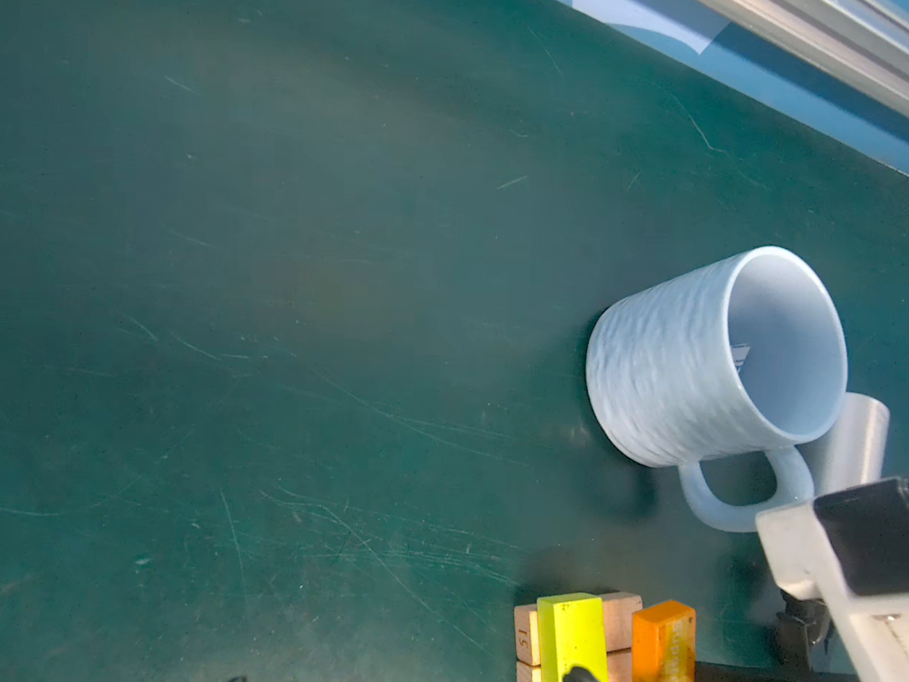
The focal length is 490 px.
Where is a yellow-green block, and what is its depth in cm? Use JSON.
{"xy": [570, 614], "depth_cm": 23.8}
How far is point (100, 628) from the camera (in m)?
0.19
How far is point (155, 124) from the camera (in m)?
0.22
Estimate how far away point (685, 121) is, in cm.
35.7
